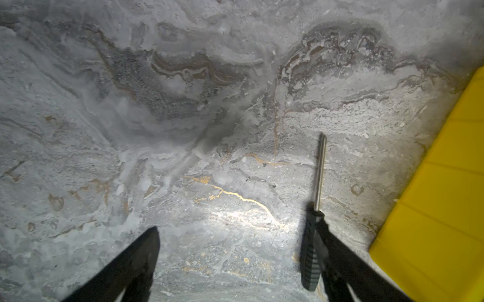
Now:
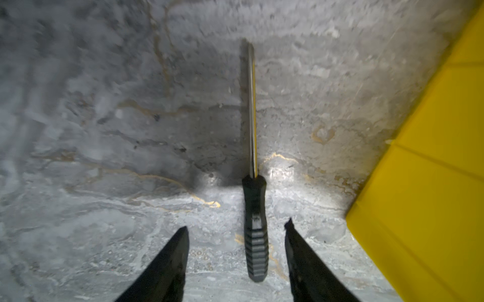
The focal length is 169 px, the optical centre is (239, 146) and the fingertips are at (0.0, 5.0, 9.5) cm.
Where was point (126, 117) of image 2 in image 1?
[247, 162]
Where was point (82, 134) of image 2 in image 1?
[218, 167]
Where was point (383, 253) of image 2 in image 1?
[400, 273]
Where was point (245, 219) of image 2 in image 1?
[302, 241]
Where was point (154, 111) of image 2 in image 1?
[264, 161]
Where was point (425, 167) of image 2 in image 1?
[420, 218]
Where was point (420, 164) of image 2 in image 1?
[416, 216]
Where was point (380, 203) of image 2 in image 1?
[394, 239]
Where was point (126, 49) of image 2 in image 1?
[259, 127]
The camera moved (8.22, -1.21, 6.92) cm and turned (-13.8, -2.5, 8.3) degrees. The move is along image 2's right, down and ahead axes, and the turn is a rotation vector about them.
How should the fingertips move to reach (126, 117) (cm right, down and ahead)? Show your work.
Match in image 1: (247, 162)
Lens distortion: small
With the camera's turn undone = (247, 162) rotated by (13.8, 2.5, -8.3) degrees = (254, 119)
Shift in x = 254 - 126 = 128 px
Pixels from centre = 254 - 239 = 15 px
Depth = (focal length * move right - pixels from centre * move ahead) / shift = (169 * 8.22 - 15 * 6.92) / 128 = (1389.18 - 103.8) / 128 = 1285.38 / 128 = 10.0 cm
Right of the camera = (x - centre x) * depth / focal length = (126 - 239) * 10.0 / 169 = -6.7 cm
Down from the camera = (y - centre y) * depth / focal length = (117 - 146) * 10.0 / 169 = -1.7 cm
From the fingertips = (right, down, depth) - fingertips = (-6.7, -1.7, 10.0) - (0.0, 5.0, 9.5) = (-6.7, -6.7, 0.5) cm
Is that point where the fingertips would close? no
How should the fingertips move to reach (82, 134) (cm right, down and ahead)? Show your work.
Match in image 1: (218, 167)
Lens distortion: small
With the camera's turn undone = (218, 167) rotated by (13.8, 2.5, -8.3) degrees = (226, 128)
Shift in x = 226 - 82 = 144 px
Pixels from centre = 226 - 239 = -13 px
Depth = (focal length * move right - pixels from centre * move ahead) / shift = (169 * 8.22 - (-13) * 6.92) / 144 = (1389.18 - (-89.96)) / 144 = 1479.14 / 144 = 10.3 cm
Right of the camera = (x - centre x) * depth / focal length = (82 - 239) * 10.3 / 169 = -9.6 cm
Down from the camera = (y - centre y) * depth / focal length = (134 - 146) * 10.3 / 169 = -0.7 cm
From the fingertips = (right, down, depth) - fingertips = (-9.6, -0.7, 10.3) - (0.0, 5.0, 9.5) = (-9.6, -5.7, 0.8) cm
Is that point where the fingertips would close? no
